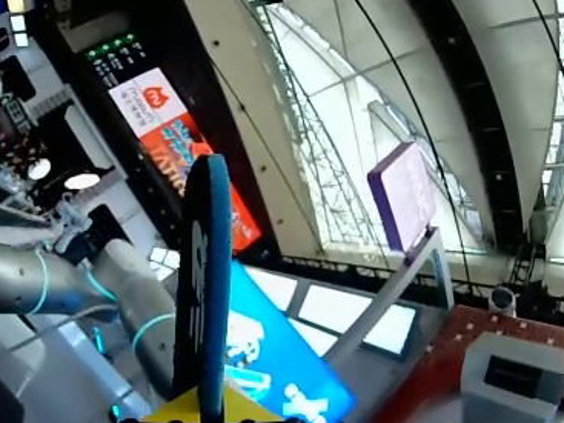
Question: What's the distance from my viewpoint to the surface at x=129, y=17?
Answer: 571.6 centimetres

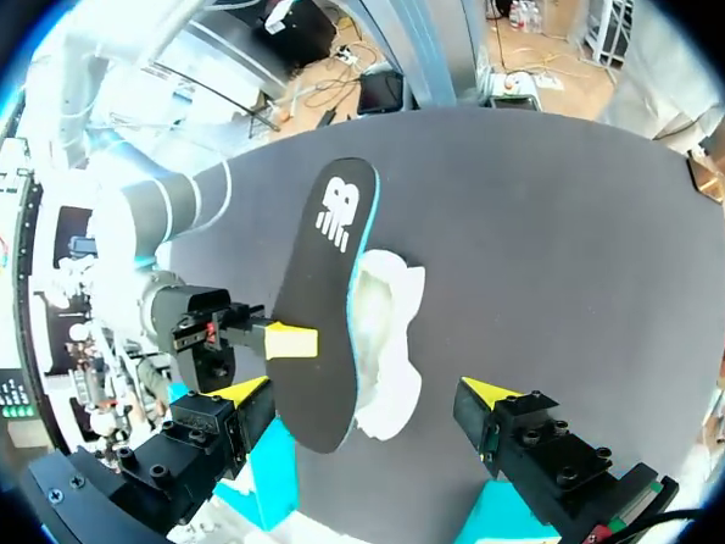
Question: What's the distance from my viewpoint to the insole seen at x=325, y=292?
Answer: 19.1 centimetres

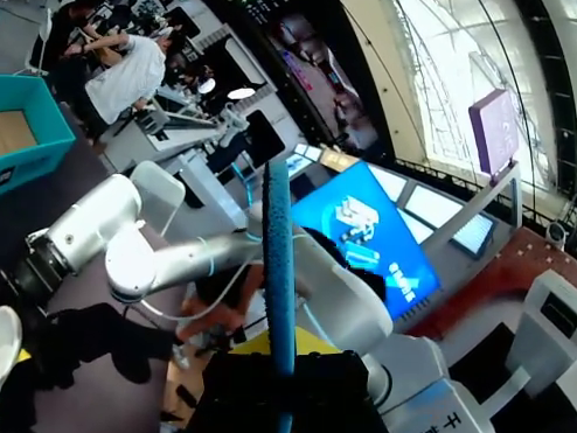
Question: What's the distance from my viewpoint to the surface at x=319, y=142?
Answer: 716.3 centimetres

